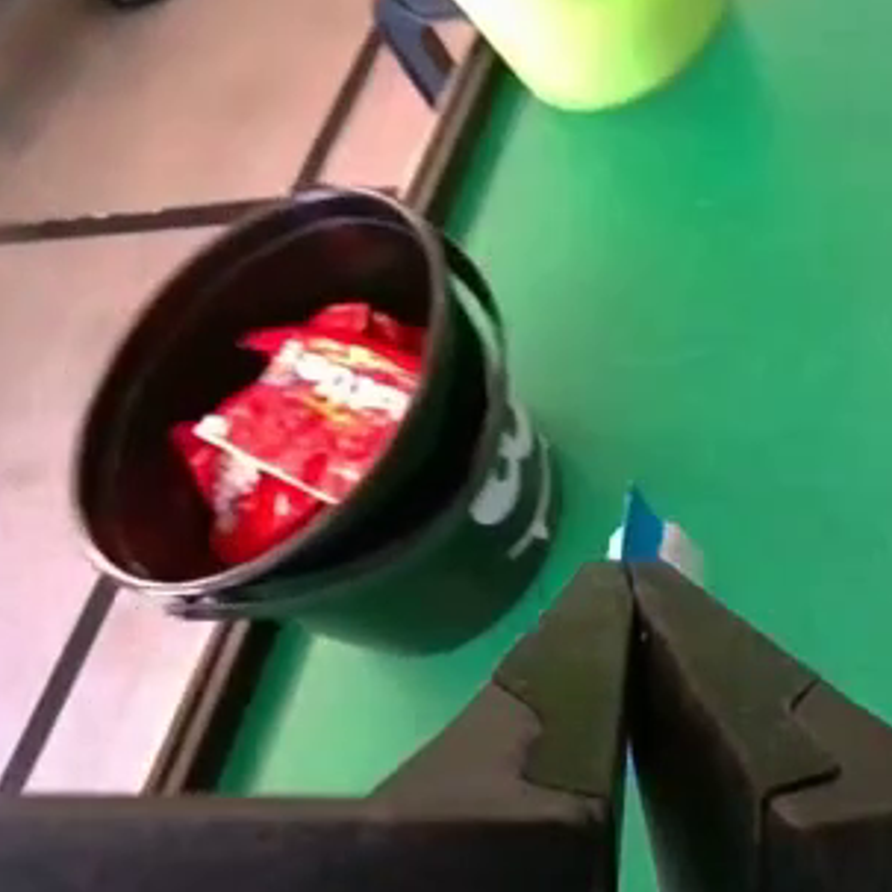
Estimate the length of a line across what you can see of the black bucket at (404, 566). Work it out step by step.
Real size: about 15.7 cm
Opposite edges: (104, 377), (549, 448)
Apparent size = sqrt((549 - 104)^2 + (448 - 377)^2) = 451 px
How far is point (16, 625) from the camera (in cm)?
189.1
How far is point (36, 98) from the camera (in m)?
3.209
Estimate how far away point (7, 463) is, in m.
2.202
